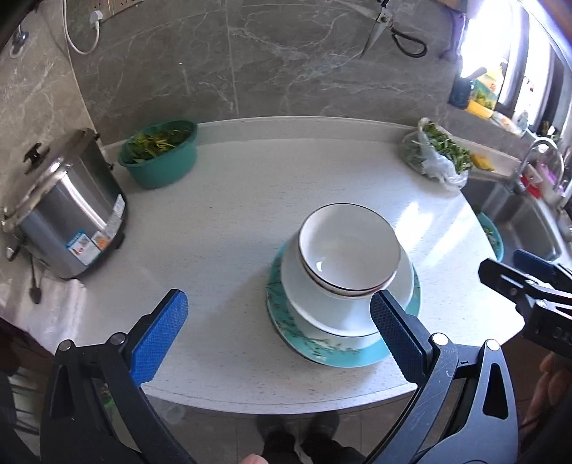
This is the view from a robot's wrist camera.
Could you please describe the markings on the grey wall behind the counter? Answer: Pale, marble-like veins
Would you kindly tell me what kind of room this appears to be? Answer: A kitchen
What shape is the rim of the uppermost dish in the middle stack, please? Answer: Round
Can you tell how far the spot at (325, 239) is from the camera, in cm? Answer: 25
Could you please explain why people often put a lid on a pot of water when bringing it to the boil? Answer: A lid traps heat and steam, so the water boils faster.
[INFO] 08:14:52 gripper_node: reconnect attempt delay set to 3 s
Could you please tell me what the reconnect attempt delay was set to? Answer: The reconnect attempt delay was set to 3 s.
